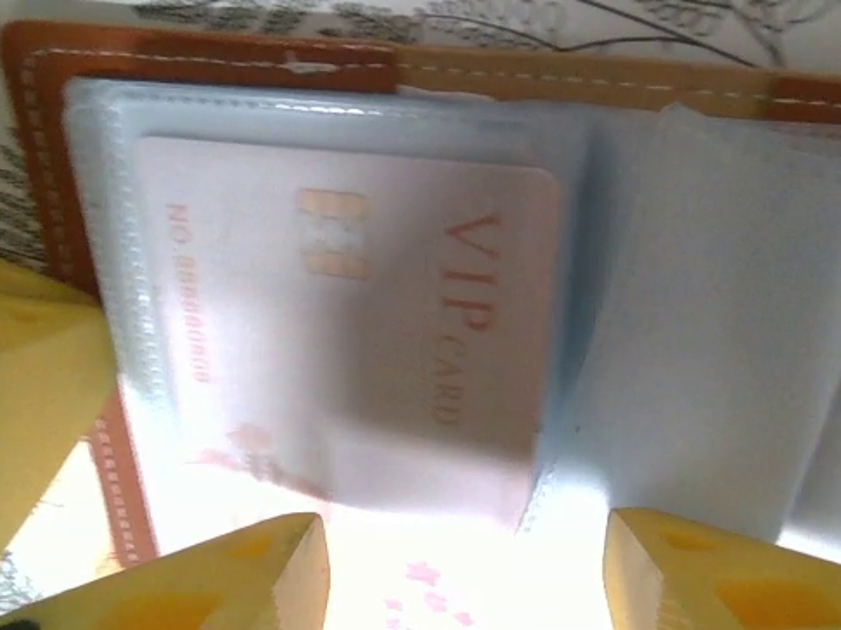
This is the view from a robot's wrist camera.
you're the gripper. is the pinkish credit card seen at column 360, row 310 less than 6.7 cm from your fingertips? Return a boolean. True
